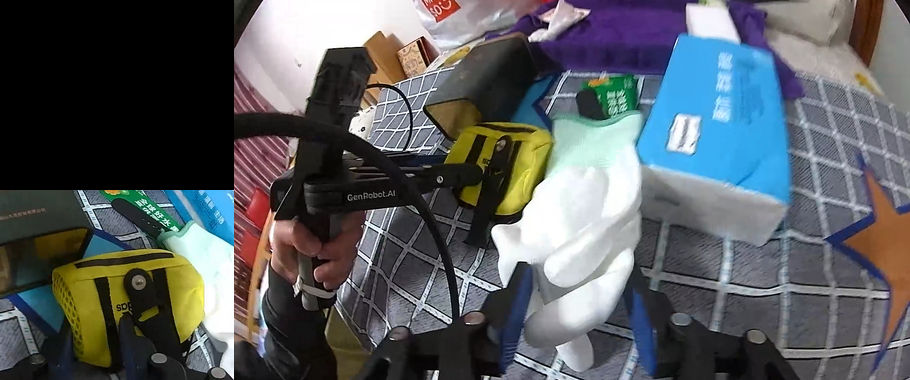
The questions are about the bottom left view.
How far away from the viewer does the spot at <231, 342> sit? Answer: around 13.6 cm
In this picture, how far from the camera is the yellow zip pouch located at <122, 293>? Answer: around 12.1 cm
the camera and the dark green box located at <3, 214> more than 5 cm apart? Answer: yes
